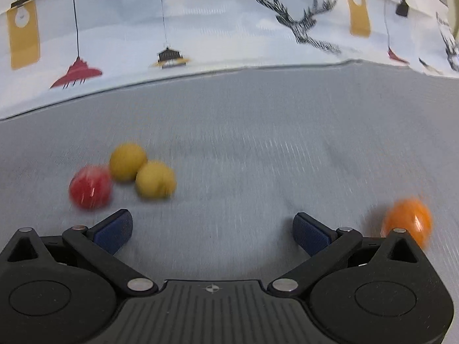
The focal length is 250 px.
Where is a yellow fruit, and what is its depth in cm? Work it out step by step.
Location: (154, 179)
Edge pixels: (135, 179), (175, 179)
Span in pixels = 175 − 135 = 40 px
Physical span ≈ 2.6 cm
Distance from the camera = focal length × physical span ÷ span in pixels = 250 × 2.6 ÷ 40 = 16.2 cm
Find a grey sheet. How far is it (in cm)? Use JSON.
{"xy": [258, 147], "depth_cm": 19.1}
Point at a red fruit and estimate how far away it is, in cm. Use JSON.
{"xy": [90, 185], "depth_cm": 14.3}
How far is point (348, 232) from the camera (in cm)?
8.3
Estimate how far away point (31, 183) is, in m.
0.16
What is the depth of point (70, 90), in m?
0.27
